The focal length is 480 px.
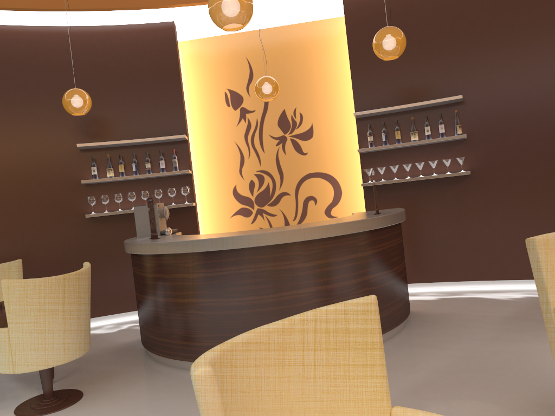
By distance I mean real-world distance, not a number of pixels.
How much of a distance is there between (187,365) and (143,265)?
96 centimetres

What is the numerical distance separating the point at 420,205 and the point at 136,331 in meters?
3.71

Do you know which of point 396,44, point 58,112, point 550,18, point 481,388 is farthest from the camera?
point 58,112

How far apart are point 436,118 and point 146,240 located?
12.1 ft

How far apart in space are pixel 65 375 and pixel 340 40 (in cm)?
539

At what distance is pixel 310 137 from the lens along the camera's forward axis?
6.91 m

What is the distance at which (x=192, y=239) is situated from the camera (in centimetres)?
390

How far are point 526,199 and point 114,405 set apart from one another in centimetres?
471

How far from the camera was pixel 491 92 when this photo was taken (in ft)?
18.2

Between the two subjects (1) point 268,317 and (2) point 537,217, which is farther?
(2) point 537,217

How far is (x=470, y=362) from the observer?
11.5 feet

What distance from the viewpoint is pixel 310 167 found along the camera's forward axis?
6923 mm

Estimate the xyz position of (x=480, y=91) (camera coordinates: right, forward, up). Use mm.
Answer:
(2358, 5584, 1357)

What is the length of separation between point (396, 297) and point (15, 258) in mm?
4474

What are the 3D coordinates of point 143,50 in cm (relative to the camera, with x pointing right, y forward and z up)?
(-174, 625, 205)

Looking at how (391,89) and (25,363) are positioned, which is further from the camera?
(391,89)

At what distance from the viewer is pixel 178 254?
3.95m

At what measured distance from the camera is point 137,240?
455 cm

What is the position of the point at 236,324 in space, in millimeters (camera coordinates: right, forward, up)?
(-324, 3803, -920)

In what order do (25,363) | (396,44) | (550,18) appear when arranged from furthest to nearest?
(550,18) → (396,44) → (25,363)

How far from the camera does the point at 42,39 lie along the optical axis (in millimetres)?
5955

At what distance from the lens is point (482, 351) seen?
12.1ft
